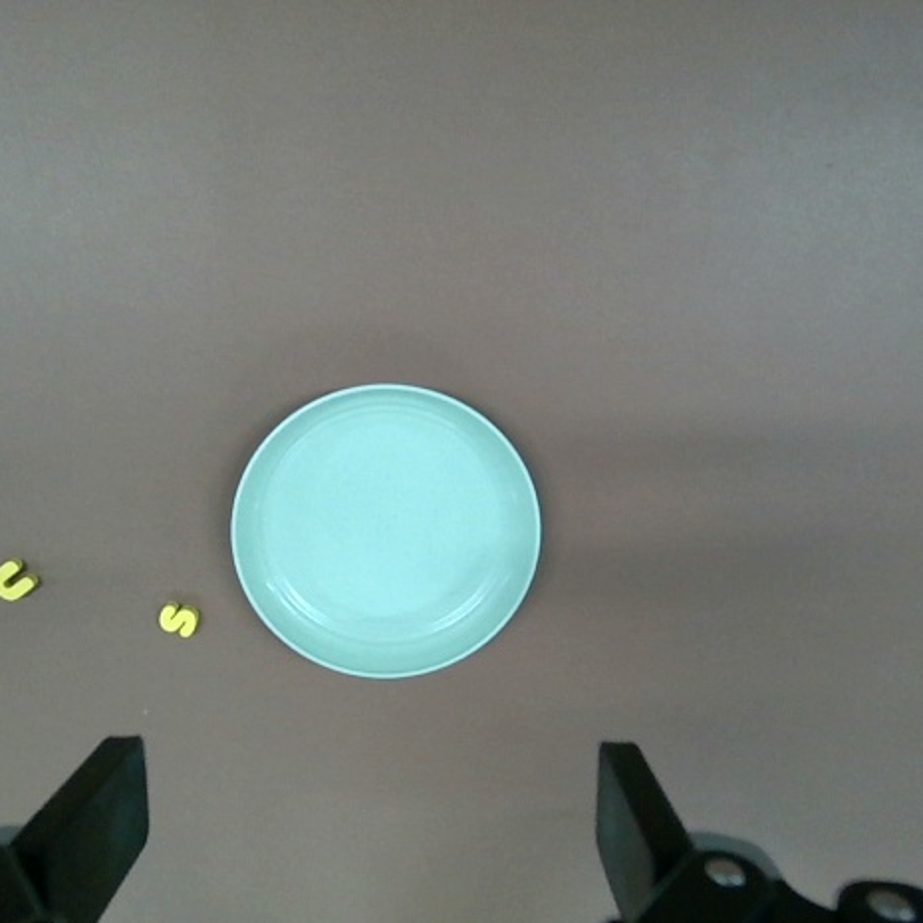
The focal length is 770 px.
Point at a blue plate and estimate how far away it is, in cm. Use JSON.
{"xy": [388, 511], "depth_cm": 51.1}
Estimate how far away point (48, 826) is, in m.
0.12
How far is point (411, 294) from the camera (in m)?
0.48
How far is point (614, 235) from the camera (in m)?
0.48
